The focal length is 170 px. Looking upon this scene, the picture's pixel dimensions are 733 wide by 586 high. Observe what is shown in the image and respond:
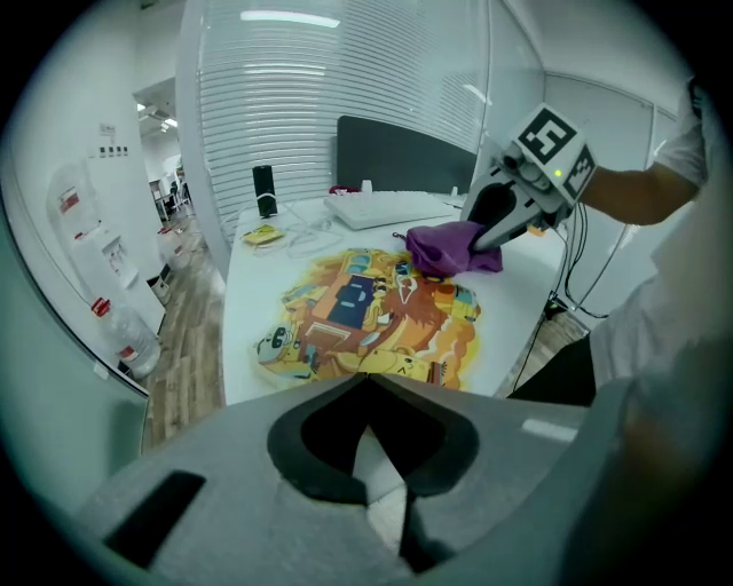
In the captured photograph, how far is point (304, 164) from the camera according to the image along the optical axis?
45.5 cm

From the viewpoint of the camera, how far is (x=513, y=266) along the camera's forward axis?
0.878 ft

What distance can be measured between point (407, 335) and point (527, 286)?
242mm

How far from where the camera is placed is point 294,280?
0.601ft

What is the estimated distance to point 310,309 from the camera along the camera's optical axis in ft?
0.503

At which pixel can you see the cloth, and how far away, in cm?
[449,246], 19.3 cm

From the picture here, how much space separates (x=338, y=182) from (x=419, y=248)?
45.9 centimetres

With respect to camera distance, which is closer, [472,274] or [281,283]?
[281,283]

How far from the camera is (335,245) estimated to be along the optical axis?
258 millimetres

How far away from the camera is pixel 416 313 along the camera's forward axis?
162mm

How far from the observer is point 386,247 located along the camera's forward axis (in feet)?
0.860

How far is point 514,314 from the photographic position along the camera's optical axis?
174 millimetres

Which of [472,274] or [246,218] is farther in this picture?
[246,218]

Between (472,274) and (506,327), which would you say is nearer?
(506,327)

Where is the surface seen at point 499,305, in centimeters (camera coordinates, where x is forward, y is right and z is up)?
(18.5, 16.6, -1.8)

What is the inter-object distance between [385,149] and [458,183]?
1.881 feet

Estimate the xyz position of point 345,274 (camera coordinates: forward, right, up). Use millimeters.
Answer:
(200, -26, 19)

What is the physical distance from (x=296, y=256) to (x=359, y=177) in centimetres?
45.9
